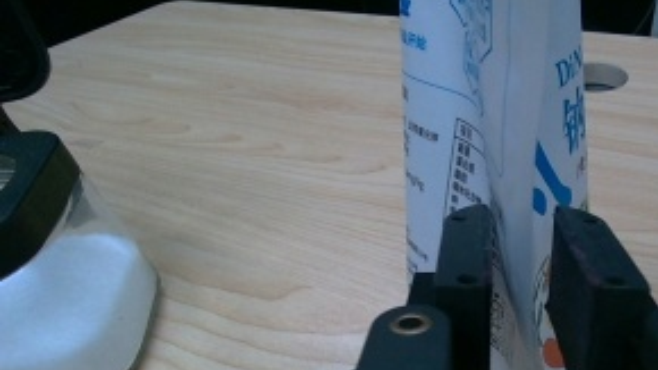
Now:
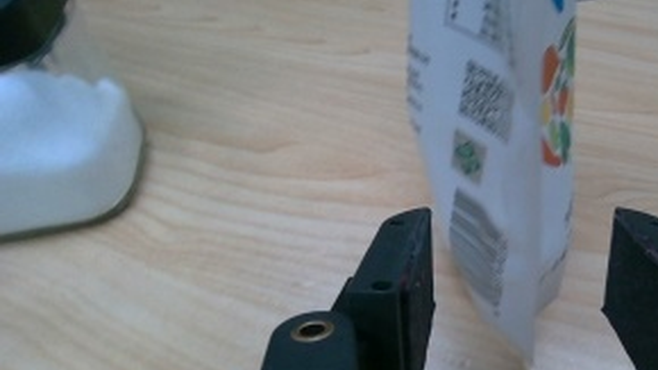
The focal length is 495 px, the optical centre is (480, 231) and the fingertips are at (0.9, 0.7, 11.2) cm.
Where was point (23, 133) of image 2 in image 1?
[29, 321]
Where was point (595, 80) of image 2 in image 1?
[620, 191]
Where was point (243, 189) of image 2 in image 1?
[250, 348]
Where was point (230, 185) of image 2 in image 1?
[237, 342]
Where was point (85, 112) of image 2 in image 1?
[91, 287]
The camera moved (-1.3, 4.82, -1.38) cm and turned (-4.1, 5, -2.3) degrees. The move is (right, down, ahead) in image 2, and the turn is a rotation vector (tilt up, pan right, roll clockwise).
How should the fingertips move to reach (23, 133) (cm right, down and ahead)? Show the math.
Match in image 1: (29, 321)
Lens distortion: small
With the camera's turn undone = (29, 321) rotated by (4.1, -5, 2.3) degrees = (-55, 271)
Shift in y = 271 - 133 = 138 px
Pixels from centre = 271 - 231 = 40 px
Depth = (focal length × move down - pixels from centre × move ahead) / shift = (495 × 4.82 - 40 × (-1.38)) / 138 = (2385.9 - (-55.2)) / 138 = 2441.1 / 138 = 17.7 cm
Right of the camera ≈ -16.5 cm
Down from the camera ≈ -3.5 cm
Offset = (right, down, depth) - fingertips = (-16.5, -3.5, 17.7) - (0.9, 0.7, 11.2) = (-17.4, -4.2, 6.5) cm
Is that point where the fingertips would close? no
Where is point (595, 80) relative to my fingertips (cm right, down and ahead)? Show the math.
Match in image 1: (620, 191)
Lens distortion: small
With the camera's turn undone = (620, 191) rotated by (4.1, -5, 2.3) degrees = (577, 161)
Shift in y = 161 - 80 = 81 px
Pixels from centre = 161 - 231 = -70 px
Depth = (focal length × move down - pixels from centre × move ahead) / shift = (495 × 4.82 - (-70) × (-1.38)) / 81 = (2385.9 - 96.6) / 81 = 2289.3 / 81 = 28.3 cm
Right of the camera = (x - centre x) × depth / focal length = (595 - 480) × 28.3 / 495 = 6.6 cm
Down from the camera = (y - centre y) × depth / focal length = (80 - 231) × 28.3 / 495 = -8.6 cm
Offset = (right, down, depth) - fingertips = (6.6, -8.6, 28.3) - (0.9, 0.7, 11.2) = (5.7, -9.3, 17.1) cm
Is that point where the fingertips would close? no
